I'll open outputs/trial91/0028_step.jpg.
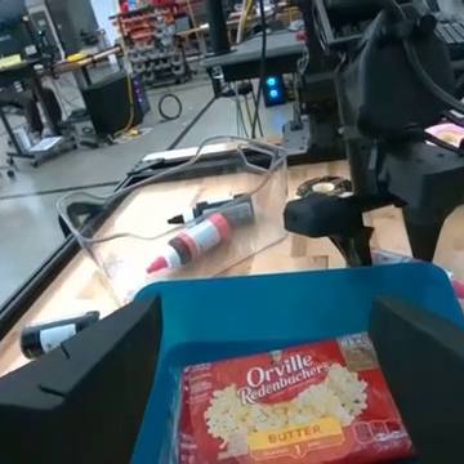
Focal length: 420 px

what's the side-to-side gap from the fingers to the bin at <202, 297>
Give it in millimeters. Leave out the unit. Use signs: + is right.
-36
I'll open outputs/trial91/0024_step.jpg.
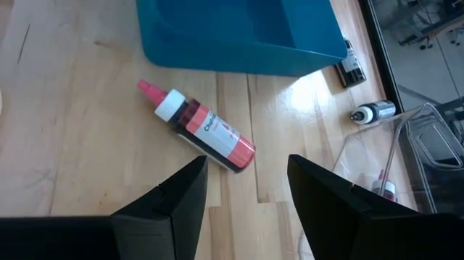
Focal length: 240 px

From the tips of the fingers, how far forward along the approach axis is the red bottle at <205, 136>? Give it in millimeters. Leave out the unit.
90
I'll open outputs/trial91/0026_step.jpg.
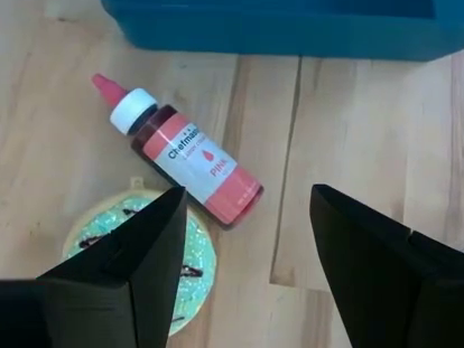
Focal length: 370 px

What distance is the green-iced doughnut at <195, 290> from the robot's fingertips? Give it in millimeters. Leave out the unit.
104
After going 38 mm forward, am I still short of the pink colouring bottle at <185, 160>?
Yep
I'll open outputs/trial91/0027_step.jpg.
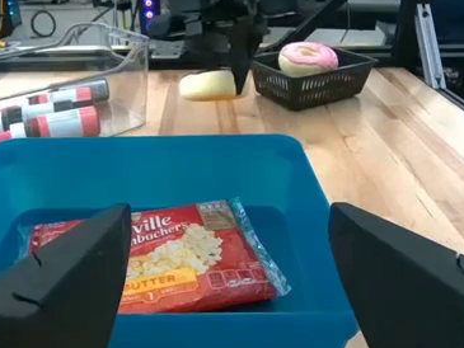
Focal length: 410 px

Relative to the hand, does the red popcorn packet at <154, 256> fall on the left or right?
left
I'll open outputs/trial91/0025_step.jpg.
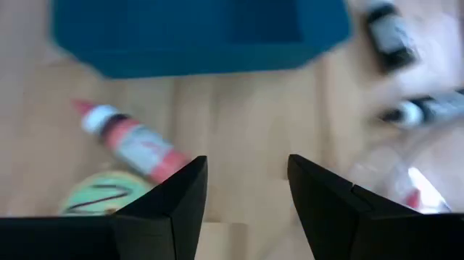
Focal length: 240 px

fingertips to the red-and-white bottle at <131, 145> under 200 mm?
Yep
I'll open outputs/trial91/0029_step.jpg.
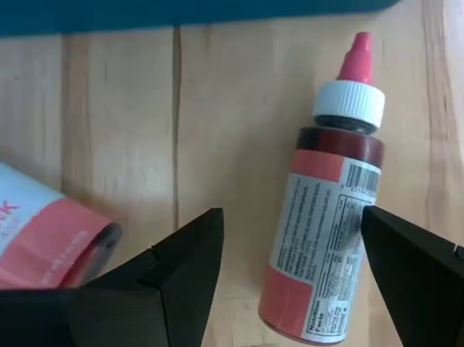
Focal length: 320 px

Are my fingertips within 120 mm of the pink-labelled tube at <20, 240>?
Yep
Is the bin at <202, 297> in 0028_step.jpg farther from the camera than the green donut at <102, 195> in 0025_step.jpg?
Yep
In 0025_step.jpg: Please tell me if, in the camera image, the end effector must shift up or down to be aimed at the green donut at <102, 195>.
down
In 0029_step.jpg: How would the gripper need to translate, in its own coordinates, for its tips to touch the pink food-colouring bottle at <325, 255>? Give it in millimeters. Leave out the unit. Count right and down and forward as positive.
(+8, +9, -5)
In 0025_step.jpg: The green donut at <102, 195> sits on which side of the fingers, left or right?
left
